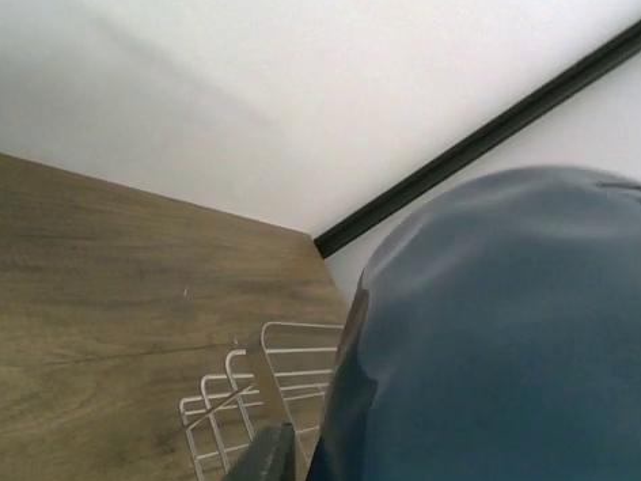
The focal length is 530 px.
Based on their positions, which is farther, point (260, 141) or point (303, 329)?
point (303, 329)

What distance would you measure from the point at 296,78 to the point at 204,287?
0.21 m

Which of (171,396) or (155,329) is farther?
(155,329)

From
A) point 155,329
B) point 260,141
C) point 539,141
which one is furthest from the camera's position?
point 539,141

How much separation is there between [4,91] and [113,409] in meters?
0.22

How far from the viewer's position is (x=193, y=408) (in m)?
0.41

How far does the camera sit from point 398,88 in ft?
1.88

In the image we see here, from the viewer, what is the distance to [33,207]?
0.39 meters

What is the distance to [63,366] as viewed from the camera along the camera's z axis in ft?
1.10

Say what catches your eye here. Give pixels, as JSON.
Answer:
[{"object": "mug", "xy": [541, 367]}]

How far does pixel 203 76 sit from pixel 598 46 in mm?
557

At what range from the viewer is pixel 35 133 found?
400 mm

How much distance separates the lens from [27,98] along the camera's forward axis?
1.211 feet

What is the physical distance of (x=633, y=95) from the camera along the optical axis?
0.70m

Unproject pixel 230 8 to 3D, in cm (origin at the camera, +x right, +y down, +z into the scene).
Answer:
(-6.3, -16.2, 37.8)

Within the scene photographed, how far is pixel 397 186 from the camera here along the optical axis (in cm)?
80.5

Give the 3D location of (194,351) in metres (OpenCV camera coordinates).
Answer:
(-0.106, 0.094, 0.450)

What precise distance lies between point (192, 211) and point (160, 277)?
127 mm
